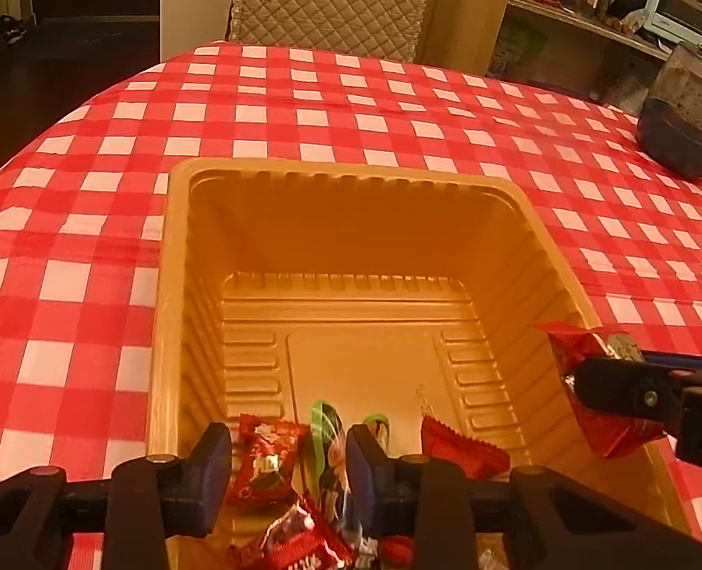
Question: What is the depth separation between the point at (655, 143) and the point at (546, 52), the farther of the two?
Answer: roughly 80.2 cm

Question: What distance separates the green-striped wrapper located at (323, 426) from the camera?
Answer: roughly 23.5 cm

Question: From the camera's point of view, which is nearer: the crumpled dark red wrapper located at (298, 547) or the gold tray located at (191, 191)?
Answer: the crumpled dark red wrapper

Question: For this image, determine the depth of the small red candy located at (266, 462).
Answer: roughly 21.9 cm

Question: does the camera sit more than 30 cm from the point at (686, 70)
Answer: yes

